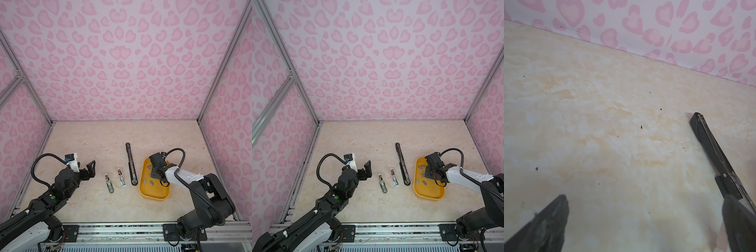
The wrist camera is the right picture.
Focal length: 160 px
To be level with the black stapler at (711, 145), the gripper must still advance 0.211 m.
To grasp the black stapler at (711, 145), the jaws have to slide right.
